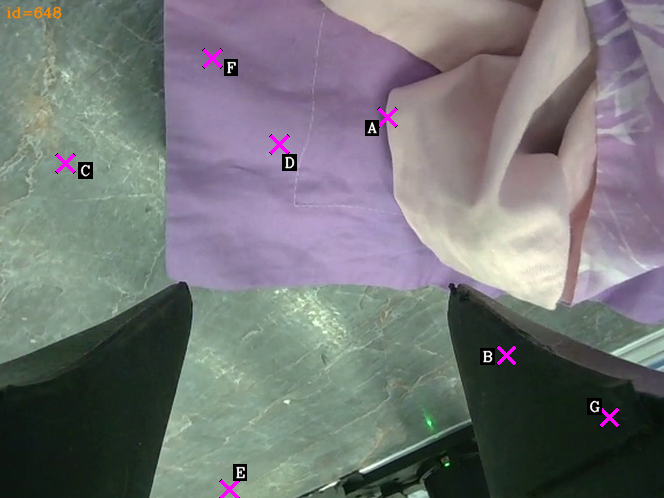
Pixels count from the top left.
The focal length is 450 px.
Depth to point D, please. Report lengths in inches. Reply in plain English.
About 6.6 inches.
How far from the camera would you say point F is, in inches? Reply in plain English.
It's 5.6 inches away.
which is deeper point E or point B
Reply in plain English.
Farther: point E
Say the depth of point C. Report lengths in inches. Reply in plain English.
I'd say 6.1 inches.
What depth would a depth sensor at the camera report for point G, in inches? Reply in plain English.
Estimated at 2.7 inches.
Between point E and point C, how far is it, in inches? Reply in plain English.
Somewhere around 12.2 inches.
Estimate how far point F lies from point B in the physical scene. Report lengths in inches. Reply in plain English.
They're about 4.8 inches apart.
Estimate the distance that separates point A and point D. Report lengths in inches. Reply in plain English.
Best guess: 1.6 inches.
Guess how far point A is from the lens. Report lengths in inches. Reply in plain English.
6.5 inches or so.
